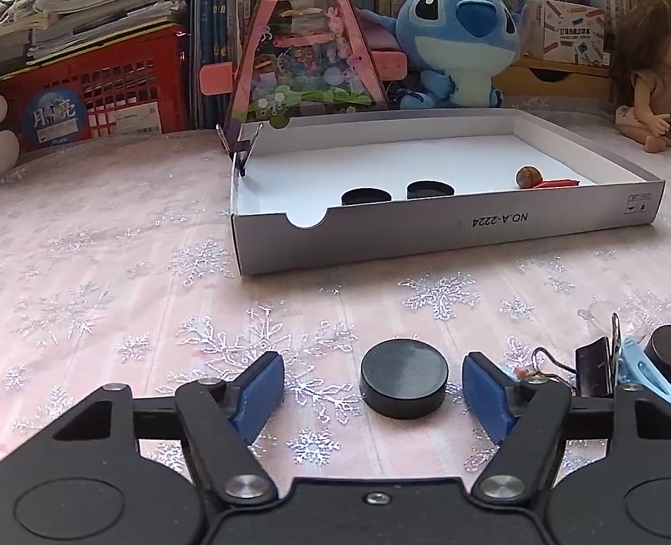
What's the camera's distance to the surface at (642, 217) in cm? Maybe 26.4 centimetres.
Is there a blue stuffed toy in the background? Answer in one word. Yes
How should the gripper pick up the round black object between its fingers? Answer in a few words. Close gently on its opposite sides
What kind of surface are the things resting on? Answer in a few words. Pale pink cloth with silvery snowflakes
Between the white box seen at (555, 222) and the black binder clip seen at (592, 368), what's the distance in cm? approx 14.1 centimetres
